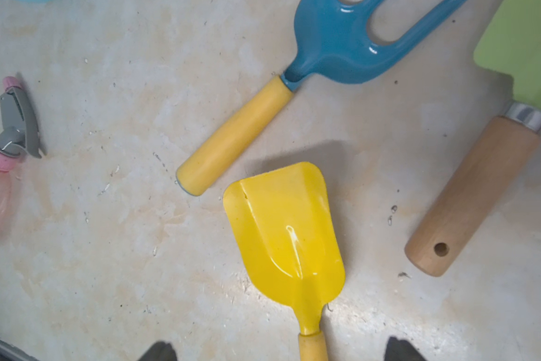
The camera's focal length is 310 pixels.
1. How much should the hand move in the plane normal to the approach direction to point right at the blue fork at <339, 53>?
3.3cm to the right / 6.0cm up
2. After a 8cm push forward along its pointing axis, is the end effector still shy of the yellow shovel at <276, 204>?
yes
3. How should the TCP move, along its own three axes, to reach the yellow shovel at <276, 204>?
0.4cm to the left / 2.2cm down / 10.5cm forward
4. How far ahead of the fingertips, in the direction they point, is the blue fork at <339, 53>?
13.3cm
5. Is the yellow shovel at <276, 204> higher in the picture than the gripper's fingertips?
yes
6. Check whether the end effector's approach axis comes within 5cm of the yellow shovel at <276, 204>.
yes
